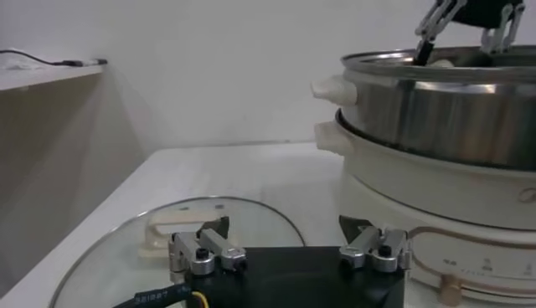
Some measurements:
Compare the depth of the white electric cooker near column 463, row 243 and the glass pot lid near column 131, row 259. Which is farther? The glass pot lid
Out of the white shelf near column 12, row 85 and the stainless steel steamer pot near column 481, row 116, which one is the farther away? The white shelf
